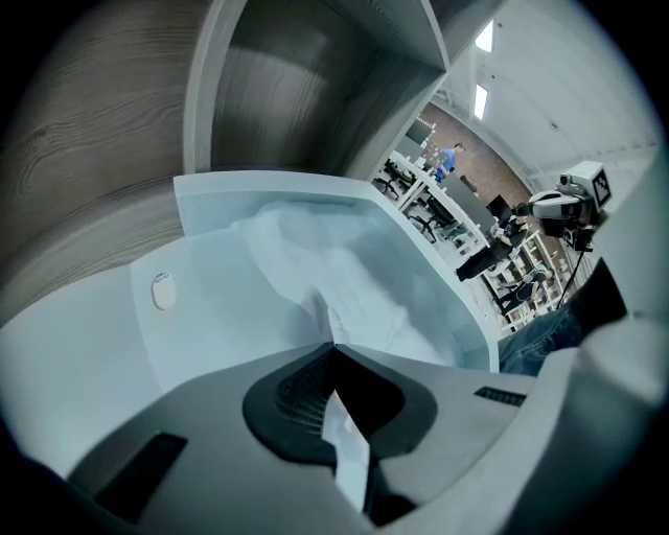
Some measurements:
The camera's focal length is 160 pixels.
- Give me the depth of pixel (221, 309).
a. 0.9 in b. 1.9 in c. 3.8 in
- c
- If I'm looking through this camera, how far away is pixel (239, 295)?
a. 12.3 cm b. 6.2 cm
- a
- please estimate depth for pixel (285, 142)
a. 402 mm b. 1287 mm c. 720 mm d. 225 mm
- d
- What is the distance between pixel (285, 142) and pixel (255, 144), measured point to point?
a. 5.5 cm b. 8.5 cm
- a
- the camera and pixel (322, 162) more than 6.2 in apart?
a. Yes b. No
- a
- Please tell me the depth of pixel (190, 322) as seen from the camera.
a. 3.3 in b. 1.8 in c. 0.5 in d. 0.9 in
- a
